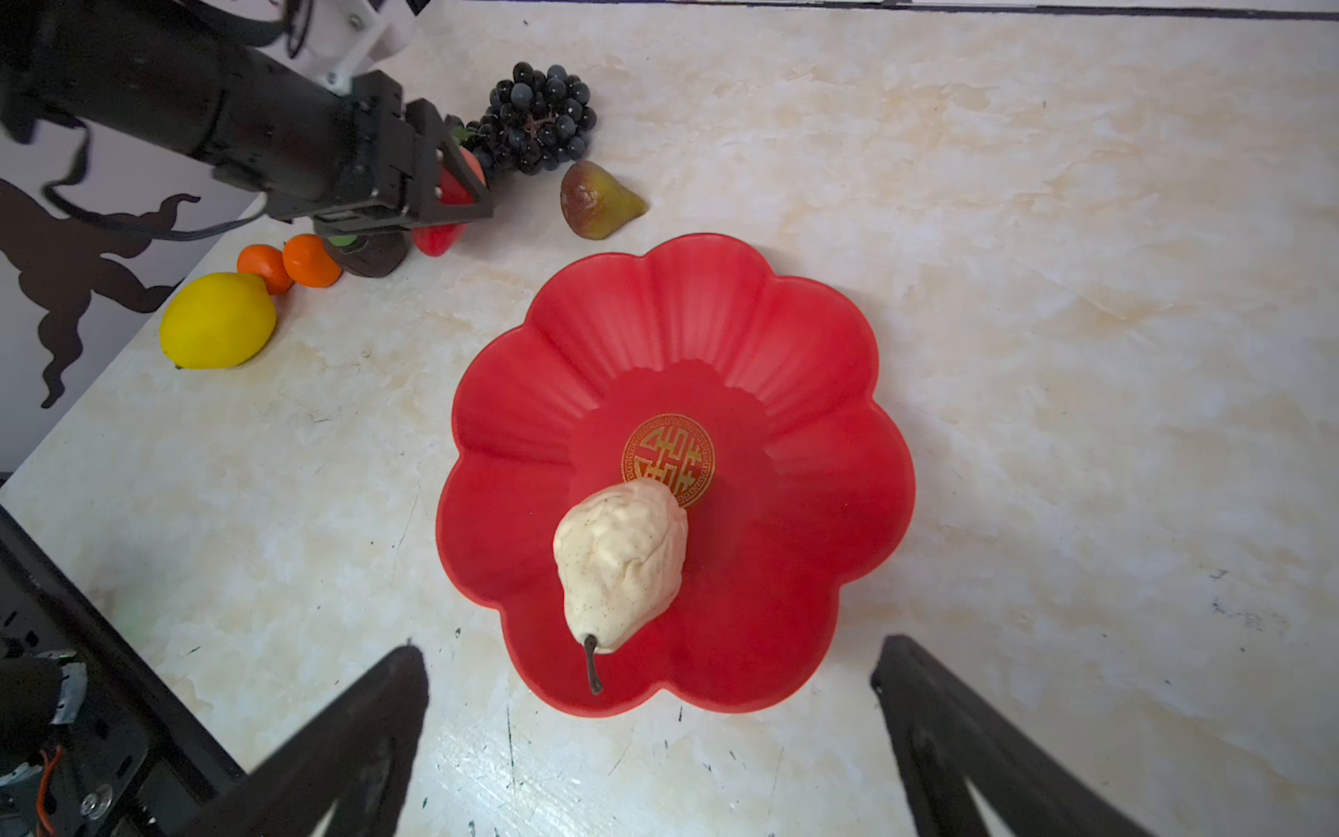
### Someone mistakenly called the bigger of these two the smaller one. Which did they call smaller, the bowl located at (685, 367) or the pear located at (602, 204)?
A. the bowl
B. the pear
A

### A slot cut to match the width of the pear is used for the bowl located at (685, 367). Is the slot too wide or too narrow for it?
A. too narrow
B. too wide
A

